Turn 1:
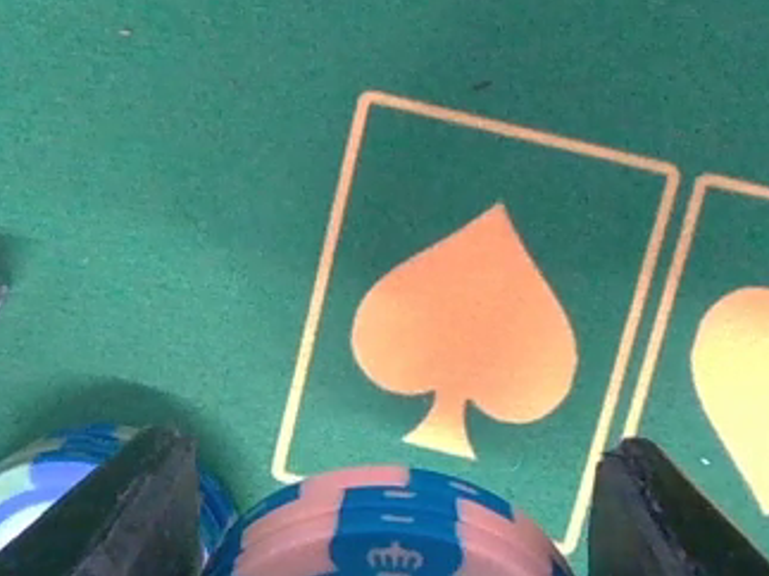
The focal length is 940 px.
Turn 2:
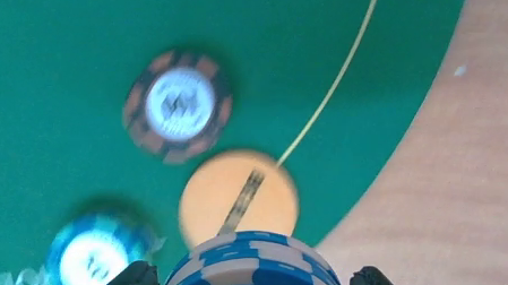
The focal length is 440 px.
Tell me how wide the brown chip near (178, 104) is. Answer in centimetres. 3.9 centimetres.
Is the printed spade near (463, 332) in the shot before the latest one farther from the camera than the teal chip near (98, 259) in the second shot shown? No.
